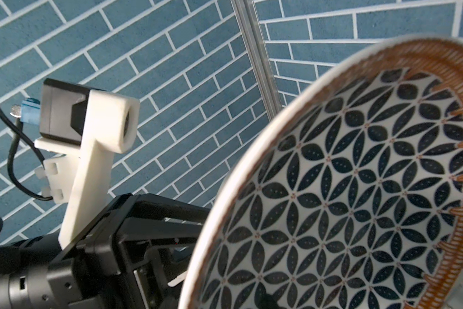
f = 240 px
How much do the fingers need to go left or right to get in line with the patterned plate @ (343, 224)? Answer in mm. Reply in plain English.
The off-center distance of the patterned plate @ (343, 224) from the gripper centerline is 81 millimeters to the right.
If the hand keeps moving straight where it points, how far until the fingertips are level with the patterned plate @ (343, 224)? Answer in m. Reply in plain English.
Projected onto the approach axis, the distance from the fingertips to the patterned plate @ (343, 224) comes to 0.057 meters.
